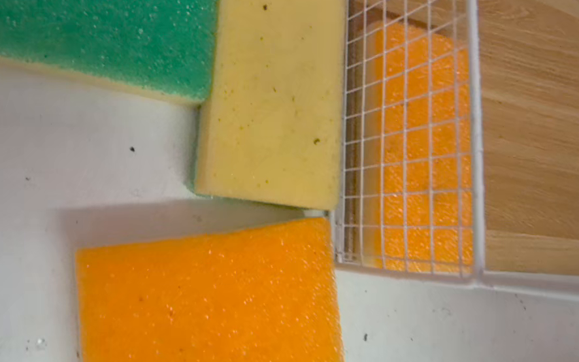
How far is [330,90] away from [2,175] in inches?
5.99

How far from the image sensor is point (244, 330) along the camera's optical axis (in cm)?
18.9

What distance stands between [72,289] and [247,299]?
0.073 metres

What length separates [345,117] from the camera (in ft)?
0.785

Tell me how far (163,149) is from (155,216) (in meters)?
0.029

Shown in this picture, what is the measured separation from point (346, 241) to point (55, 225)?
14.1 centimetres

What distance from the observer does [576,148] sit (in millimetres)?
342

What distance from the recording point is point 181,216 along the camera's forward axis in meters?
0.197

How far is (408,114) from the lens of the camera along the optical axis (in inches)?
9.01

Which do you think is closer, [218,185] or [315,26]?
[218,185]

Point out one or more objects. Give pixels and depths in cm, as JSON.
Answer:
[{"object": "yellow sponge", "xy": [270, 70], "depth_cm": 20.2}, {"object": "orange sponge", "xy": [206, 321], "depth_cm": 18.0}]

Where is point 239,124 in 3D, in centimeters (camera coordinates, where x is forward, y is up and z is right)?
(19.2, 2.4, -2.3)

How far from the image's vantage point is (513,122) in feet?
1.006

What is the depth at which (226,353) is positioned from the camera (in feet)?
0.604

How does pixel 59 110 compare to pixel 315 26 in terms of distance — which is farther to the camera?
pixel 315 26

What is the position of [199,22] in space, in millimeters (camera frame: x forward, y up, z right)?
(185, 65, -40)

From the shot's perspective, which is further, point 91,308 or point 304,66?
point 304,66

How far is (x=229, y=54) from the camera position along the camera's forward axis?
0.629 ft
